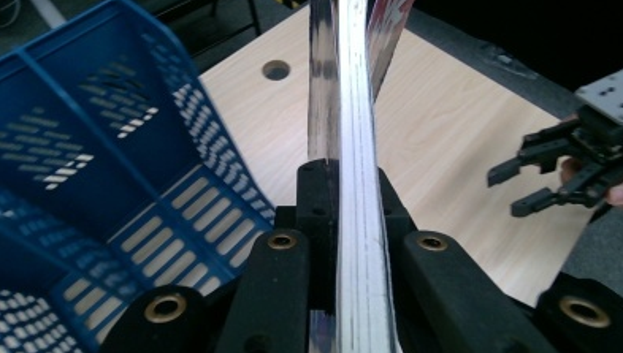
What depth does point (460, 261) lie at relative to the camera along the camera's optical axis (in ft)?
0.220

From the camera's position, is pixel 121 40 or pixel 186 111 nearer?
pixel 121 40

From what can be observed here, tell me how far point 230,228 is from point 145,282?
0.123 m

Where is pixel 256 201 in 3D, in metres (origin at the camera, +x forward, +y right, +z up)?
(0.429, -0.069, -0.032)

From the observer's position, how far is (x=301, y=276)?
64mm

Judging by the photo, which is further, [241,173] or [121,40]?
[241,173]

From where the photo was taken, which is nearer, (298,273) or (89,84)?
(298,273)

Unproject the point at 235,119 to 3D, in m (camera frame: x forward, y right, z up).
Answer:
(0.554, -0.123, 0.092)

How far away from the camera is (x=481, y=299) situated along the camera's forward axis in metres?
0.057

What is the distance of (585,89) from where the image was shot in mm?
335

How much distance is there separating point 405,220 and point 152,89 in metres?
0.350

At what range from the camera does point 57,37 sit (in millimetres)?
262

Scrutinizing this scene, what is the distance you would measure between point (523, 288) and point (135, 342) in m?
0.497

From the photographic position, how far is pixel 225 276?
1.428 ft

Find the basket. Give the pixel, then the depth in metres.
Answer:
[75, 163], 0.341 metres

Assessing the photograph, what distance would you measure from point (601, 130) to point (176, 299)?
1.369 ft

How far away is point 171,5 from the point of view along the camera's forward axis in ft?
3.478

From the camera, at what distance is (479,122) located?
558mm
